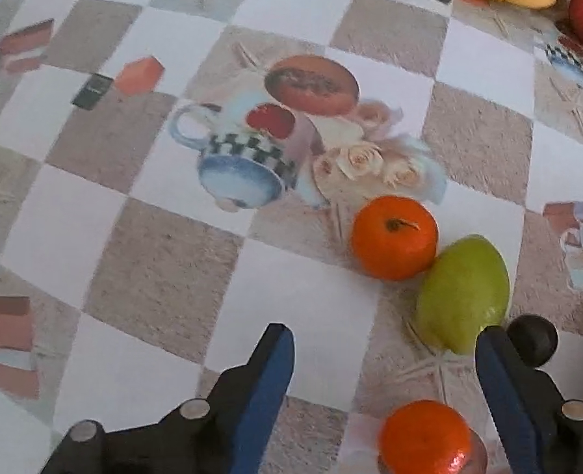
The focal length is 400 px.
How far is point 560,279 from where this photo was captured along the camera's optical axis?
176 mm

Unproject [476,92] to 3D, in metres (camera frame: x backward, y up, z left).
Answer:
(-0.207, 0.087, -0.107)

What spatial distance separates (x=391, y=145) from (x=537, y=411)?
6.19 inches

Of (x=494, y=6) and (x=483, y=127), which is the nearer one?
(x=483, y=127)

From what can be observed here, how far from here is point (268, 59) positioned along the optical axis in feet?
0.707

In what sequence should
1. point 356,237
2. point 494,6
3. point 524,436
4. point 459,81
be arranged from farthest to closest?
point 494,6, point 459,81, point 356,237, point 524,436

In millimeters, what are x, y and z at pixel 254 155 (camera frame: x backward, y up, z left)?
(-197, 40, 19)

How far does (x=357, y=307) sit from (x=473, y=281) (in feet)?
0.177

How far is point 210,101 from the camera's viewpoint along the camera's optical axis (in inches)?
8.16

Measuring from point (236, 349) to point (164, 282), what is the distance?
45 mm

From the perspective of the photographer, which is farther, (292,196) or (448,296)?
(292,196)

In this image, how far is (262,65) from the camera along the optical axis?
21.4 cm

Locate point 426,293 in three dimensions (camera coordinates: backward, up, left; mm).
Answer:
(-151, -23, -53)

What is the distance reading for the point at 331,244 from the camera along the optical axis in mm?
184

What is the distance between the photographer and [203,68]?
214 millimetres

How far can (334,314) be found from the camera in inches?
6.85

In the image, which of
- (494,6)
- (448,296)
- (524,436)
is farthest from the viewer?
(494,6)

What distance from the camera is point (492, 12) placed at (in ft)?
0.768

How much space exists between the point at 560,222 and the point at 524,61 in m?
0.118

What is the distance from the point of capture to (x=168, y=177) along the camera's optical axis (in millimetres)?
194

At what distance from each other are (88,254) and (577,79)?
13.03 inches

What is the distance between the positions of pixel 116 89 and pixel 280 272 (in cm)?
14.8

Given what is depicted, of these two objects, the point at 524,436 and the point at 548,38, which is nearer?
the point at 524,436
